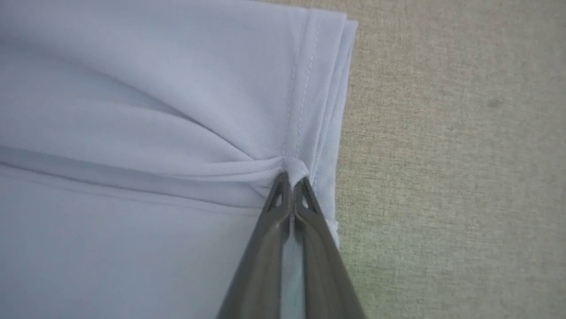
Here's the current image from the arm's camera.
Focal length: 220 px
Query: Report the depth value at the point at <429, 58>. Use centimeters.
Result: Approximately 11.2 cm.
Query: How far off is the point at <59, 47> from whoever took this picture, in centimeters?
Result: Approximately 9.7 cm.
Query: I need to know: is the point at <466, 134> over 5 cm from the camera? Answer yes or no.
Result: Yes.
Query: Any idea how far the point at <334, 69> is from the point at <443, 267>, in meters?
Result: Approximately 0.107 m.
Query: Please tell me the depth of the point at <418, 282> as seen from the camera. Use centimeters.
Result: Approximately 10.0 cm.
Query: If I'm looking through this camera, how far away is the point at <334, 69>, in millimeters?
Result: Approximately 102 mm.
